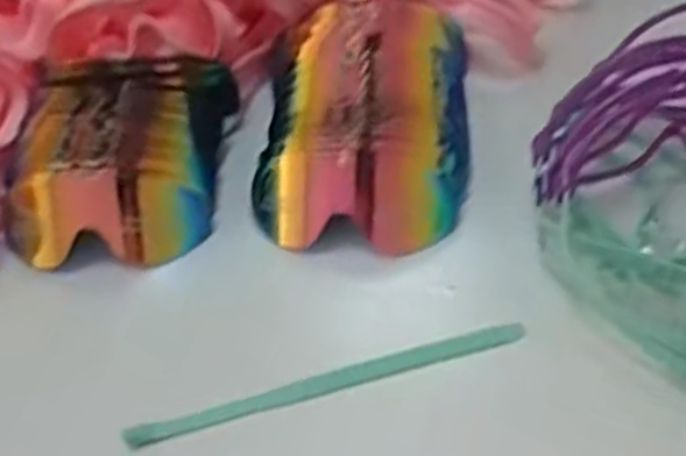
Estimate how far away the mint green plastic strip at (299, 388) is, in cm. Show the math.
Edge pixels: (124, 439), (523, 328)
Real span ≈ 21.9 cm
Span in the image = √((523 − 124)² + (439 − 328)²) = 414 px
Focal length ≈ 860 px
Depth = focal length × real span ÷ span in the image = 860 × 21.9 ÷ 414 = 45.5 cm
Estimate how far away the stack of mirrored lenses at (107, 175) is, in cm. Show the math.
Edge pixels: (10, 163), (221, 162)
Real span ≈ 13.8 cm
Span in the image = √((221 − 10)² + (163 − 162)²) = 211 px
Depth = focal length × real span ÷ span in the image = 860 × 13.8 ÷ 211 = 56.2 cm
